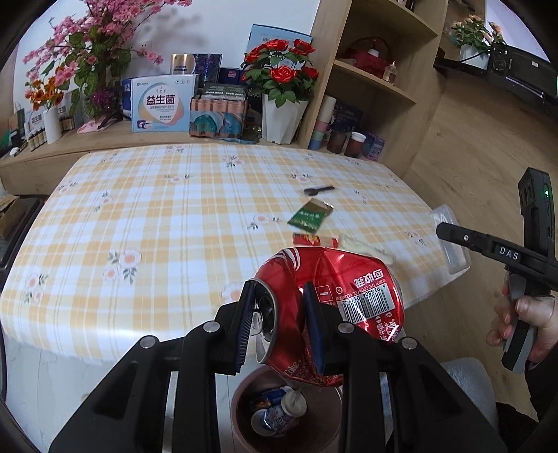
Input: Say which is nearer to the lens: the surface at x=427, y=243 or the surface at x=291, y=160.
Output: The surface at x=427, y=243
Input: What's the straight distance from the surface at x=427, y=243 over to the surface at x=346, y=304?
Output: About 19.7 inches
Input: Which one's nearer, the surface at x=346, y=304 or the surface at x=192, y=223?
Output: The surface at x=346, y=304
Input: Distance of the surface at x=369, y=201 from the lens?
Output: About 21.6 inches
Input: the surface at x=239, y=392 vs the surface at x=374, y=185, which is further away
Output: The surface at x=374, y=185
Input: What is the direct line distance between the surface at x=374, y=185 and the surface at x=192, y=223?
Output: About 22.4 inches
